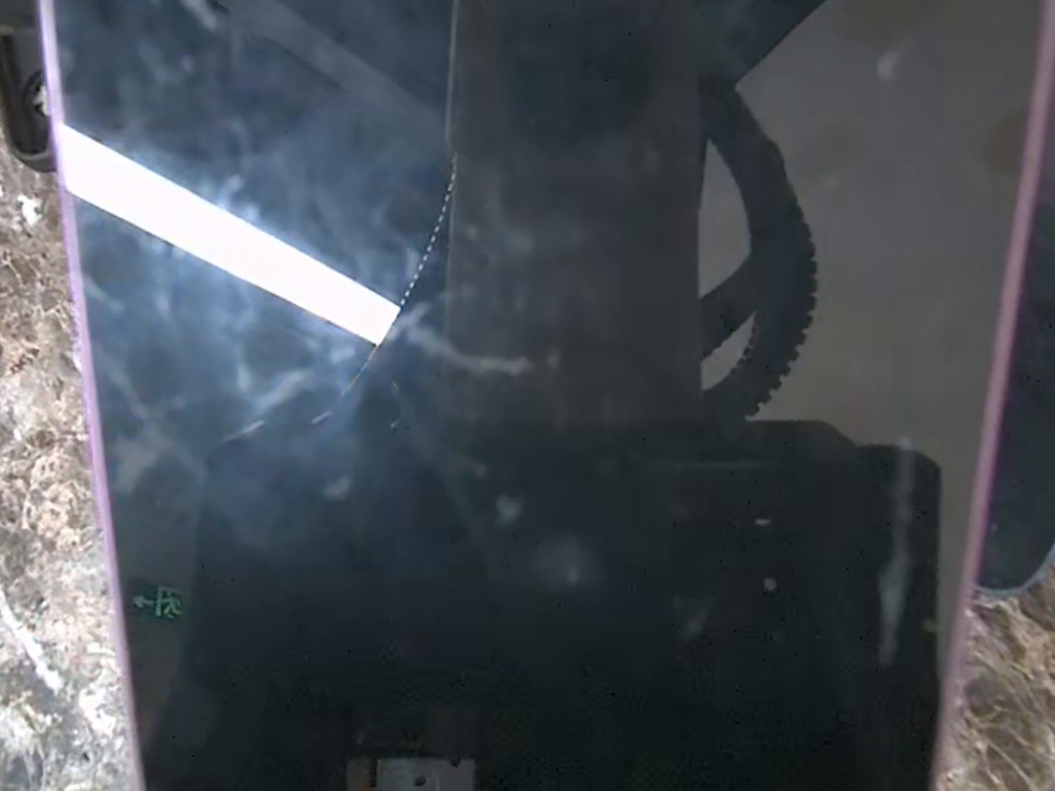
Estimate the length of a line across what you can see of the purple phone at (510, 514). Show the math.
Actual size ≈ 7.1 cm
Edge pixels: (102, 514), (980, 514)
Size in pixels = 980 − 102 = 878 px
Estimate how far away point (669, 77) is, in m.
0.068
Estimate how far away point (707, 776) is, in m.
0.083
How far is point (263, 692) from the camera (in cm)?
8.2
